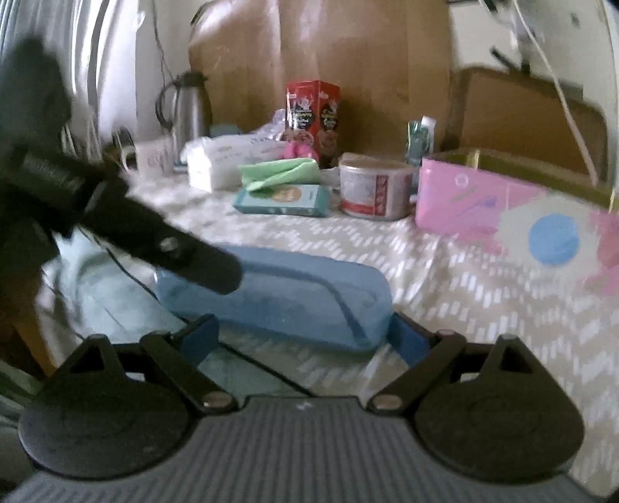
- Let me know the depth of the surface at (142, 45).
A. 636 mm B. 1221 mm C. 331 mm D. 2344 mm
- A
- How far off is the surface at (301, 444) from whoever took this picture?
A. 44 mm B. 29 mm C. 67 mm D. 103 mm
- A
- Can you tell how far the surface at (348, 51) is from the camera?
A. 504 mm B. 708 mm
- A
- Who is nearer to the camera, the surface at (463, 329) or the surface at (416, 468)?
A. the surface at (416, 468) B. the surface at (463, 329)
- A
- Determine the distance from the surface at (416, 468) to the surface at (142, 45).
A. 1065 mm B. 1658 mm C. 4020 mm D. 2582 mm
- A
